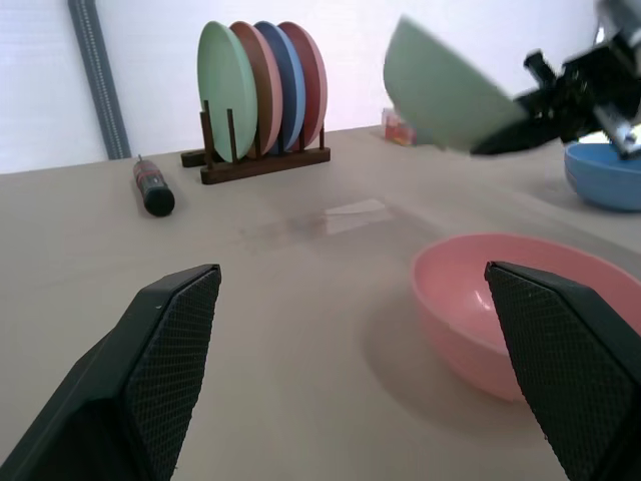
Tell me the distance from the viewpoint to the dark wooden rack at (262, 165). 23.5 inches
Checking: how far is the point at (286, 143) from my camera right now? 23.2 inches
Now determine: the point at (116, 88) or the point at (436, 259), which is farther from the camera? The point at (116, 88)
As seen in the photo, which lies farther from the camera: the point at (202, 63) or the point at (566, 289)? The point at (202, 63)
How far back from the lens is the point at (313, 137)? 24.0 inches
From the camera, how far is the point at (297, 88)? 21.7 inches
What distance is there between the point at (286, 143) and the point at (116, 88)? 16.1 inches
